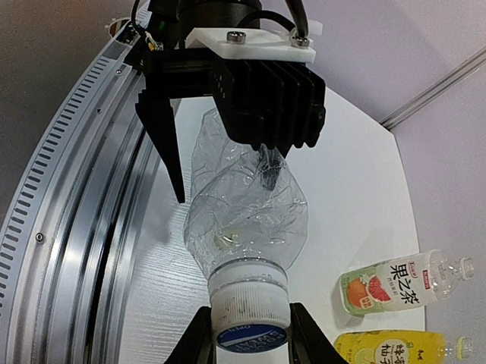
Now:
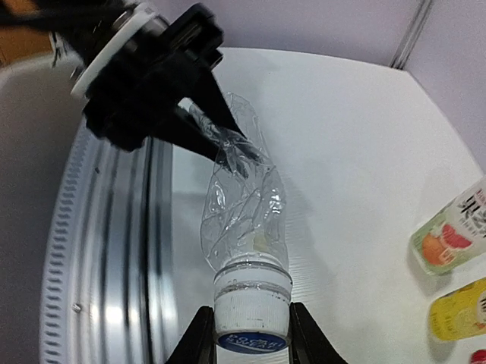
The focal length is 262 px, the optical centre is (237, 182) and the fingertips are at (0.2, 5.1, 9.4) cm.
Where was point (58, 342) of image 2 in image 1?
[10, 265]
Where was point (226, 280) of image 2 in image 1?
[236, 272]
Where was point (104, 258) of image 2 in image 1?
[79, 197]
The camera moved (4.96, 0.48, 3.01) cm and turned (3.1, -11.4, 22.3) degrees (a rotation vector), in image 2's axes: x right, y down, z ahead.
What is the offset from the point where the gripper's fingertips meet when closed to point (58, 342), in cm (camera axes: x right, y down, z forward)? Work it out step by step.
Match in image 1: (10, 265)
Lens distortion: too large to triangulate
Estimated depth ≈ 20.8 cm
Right of the camera ≈ -20.2 cm
Down from the camera ≈ 18.1 cm
From the fingertips = (right, down, depth) − fingertips = (-20.2, 18.1, 20.8) − (0.2, 5.1, 9.4) = (-20.4, 13.0, 11.4) cm
Would closing now pinch that exact spot? no
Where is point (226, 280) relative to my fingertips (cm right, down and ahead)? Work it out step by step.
Match in image 1: (236, 272)
Lens distortion: small
Without the rotation = (236, 272) rotated by (-3.1, 11.4, -22.3) degrees = (327, 274)
Shift in x = 327 − 226 = 101 px
Pixels from centre = 327 − 237 = 90 px
Depth = (focal length × move right − pixels from centre × move ahead) / shift = (262 × 4.96 − 90 × 3.01) / 101 = (1299.52 − 270.9) / 101 = 1028.62 / 101 = 10.2 cm
Right of the camera ≈ -0.4 cm
Down from the camera ≈ 4.0 cm
From the fingertips = (right, down, depth) − fingertips = (-0.4, 4.0, 10.2) − (0.2, 5.1, 9.4) = (-0.6, -1.1, 0.8) cm
Would closing now pinch that exact spot? maybe
